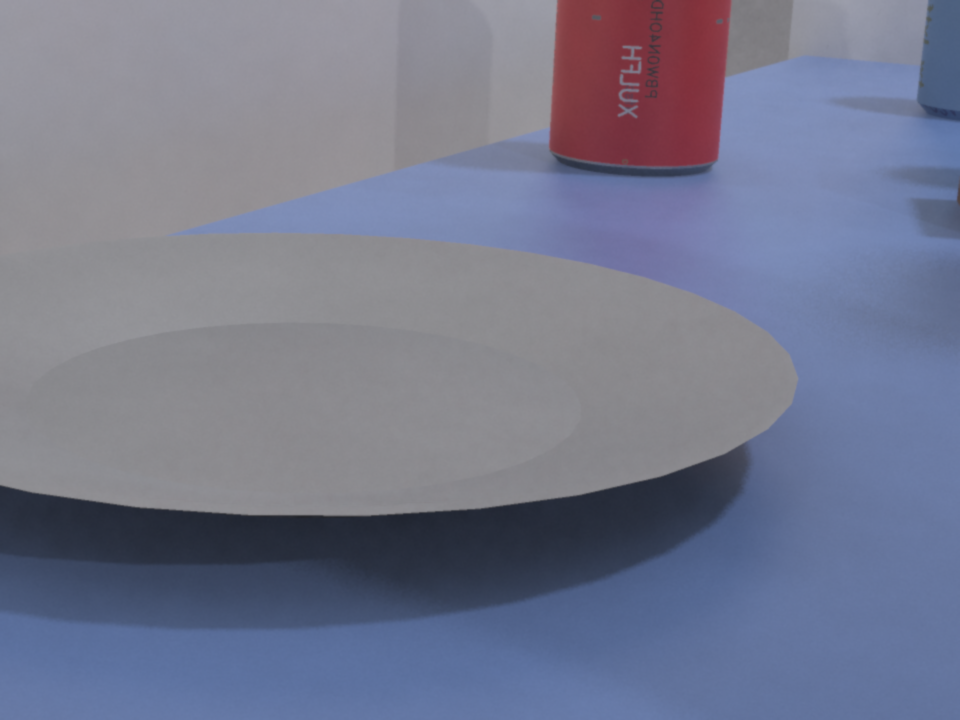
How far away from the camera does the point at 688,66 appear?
2.263ft

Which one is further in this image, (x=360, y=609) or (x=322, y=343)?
(x=322, y=343)

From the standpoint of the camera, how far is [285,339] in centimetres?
42.6

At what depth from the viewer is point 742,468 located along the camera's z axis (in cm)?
35.9

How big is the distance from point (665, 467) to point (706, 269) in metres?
0.245

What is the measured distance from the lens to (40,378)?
0.385 metres

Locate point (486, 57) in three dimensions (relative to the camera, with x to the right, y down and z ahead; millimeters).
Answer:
(4, -170, 939)

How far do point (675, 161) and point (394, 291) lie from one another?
27.5cm

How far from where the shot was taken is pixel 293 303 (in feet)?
1.471

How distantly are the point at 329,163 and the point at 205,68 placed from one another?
0.378 feet

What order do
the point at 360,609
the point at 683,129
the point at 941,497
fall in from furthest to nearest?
the point at 683,129
the point at 941,497
the point at 360,609

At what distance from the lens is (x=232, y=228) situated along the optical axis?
569mm

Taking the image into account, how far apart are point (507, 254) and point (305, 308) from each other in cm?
6.1

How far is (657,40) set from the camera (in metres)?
0.683

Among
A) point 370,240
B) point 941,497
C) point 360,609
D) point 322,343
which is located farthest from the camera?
point 370,240

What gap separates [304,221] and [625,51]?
6.90 inches

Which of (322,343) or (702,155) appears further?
(702,155)

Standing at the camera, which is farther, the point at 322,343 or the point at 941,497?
the point at 322,343

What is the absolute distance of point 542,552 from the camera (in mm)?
310

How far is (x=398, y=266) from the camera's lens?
0.466 m

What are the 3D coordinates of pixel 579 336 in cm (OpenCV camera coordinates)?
(2.5, -0.6, 42.1)

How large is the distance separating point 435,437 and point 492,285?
0.342ft

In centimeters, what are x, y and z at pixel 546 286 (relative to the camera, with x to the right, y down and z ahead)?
(1.8, -2.0, 45.0)
